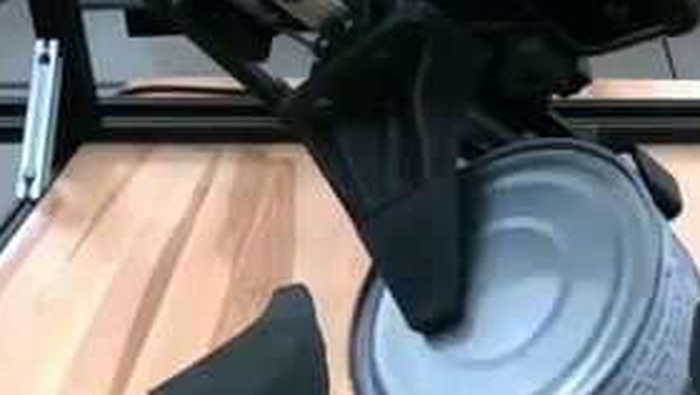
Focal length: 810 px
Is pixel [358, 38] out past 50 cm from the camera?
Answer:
no
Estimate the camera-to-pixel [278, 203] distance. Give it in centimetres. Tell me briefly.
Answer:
From the lens, pixel [278, 203] is about 72.1 cm away.
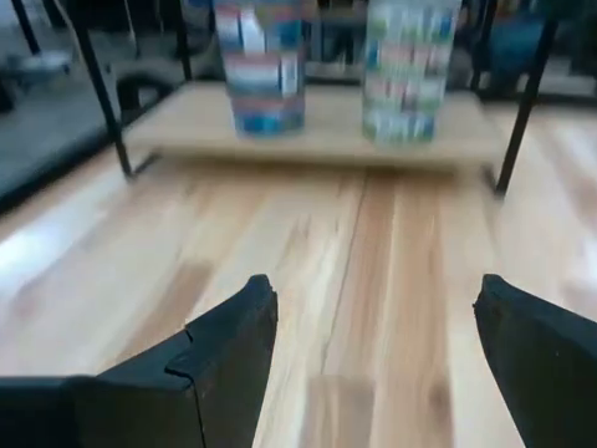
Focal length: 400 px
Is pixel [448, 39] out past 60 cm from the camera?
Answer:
no
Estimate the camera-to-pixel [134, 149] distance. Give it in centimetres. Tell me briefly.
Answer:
From the lens, pixel [134, 149] is about 45.2 cm away.
